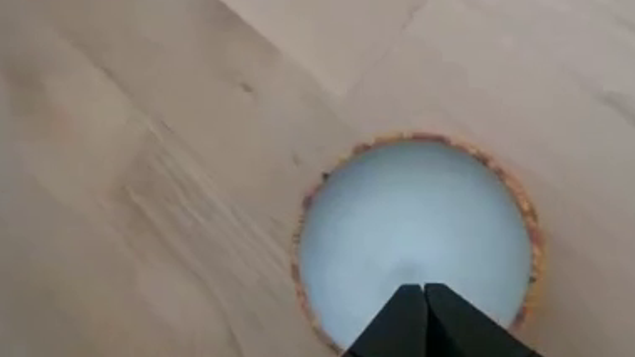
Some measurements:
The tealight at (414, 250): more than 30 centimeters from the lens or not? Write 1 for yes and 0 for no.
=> 0
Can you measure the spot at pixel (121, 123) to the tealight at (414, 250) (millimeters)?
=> Roughly 125 millimeters in a straight line.
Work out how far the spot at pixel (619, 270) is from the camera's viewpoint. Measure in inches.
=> Roughly 5 inches from the viewpoint.
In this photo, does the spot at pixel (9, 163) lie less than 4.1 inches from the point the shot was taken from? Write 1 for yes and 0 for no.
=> 0
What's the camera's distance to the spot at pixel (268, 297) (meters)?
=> It's about 0.17 meters away.
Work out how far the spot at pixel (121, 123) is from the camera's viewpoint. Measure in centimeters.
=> 20 centimeters from the camera.
